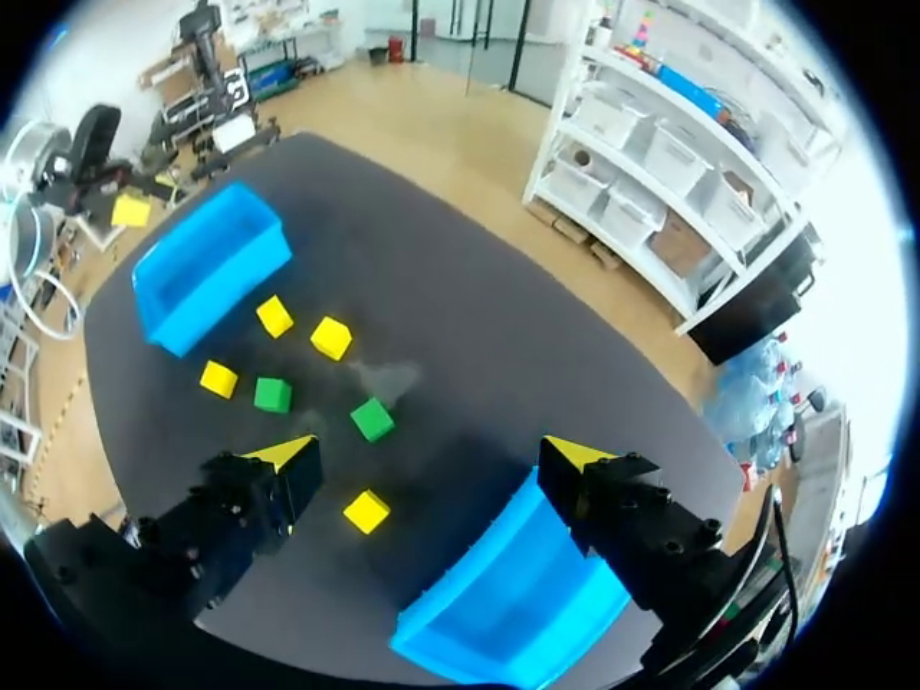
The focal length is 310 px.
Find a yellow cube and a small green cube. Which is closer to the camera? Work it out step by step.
Yellow cube: at (368, 511), depth ≈ 23.0 cm
Small green cube: at (371, 417), depth ≈ 26.9 cm
Depths: 23.0 < 26.9
Closer to the camera: yellow cube
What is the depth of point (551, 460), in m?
0.096
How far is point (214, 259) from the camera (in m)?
0.368
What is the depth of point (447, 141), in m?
1.763
